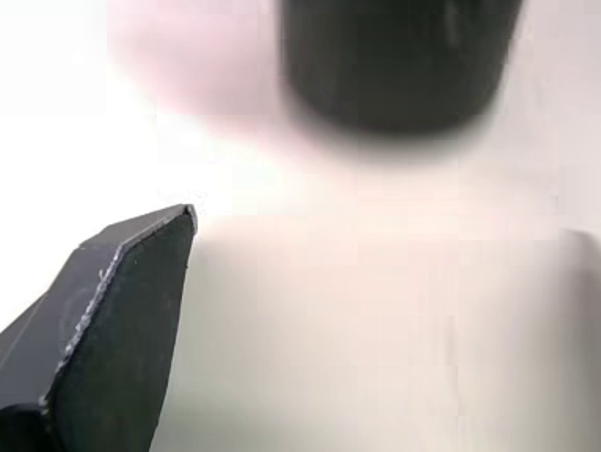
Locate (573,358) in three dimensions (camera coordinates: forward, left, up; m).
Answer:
(0.095, -0.043, -0.021)

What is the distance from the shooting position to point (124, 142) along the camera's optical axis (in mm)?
123

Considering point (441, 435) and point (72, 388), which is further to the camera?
point (441, 435)

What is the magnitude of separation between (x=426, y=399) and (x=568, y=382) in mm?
22

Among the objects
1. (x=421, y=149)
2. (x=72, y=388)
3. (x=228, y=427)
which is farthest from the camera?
(x=421, y=149)

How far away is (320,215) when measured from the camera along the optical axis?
11.1 cm

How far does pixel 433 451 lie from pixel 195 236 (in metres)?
0.052

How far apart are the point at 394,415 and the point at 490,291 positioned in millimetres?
27

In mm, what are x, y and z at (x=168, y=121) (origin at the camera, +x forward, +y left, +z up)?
(126, 26, 21)

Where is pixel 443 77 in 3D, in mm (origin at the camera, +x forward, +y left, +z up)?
(109, -26, 27)

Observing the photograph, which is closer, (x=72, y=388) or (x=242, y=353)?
(x=72, y=388)

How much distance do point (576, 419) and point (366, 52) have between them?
6.7 cm

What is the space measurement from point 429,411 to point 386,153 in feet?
0.168

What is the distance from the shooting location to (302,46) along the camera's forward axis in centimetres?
11.3

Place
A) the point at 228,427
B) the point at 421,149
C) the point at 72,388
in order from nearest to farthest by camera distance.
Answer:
the point at 72,388
the point at 228,427
the point at 421,149

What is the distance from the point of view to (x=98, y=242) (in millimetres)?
80

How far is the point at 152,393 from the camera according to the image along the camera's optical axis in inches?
3.42

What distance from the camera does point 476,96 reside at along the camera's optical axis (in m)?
0.117

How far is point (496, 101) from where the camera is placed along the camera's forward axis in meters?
0.129

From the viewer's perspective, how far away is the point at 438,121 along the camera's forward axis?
0.119m

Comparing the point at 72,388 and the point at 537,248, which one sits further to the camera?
the point at 537,248

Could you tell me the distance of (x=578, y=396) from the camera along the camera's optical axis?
3.57 inches

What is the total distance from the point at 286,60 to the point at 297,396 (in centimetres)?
6.7
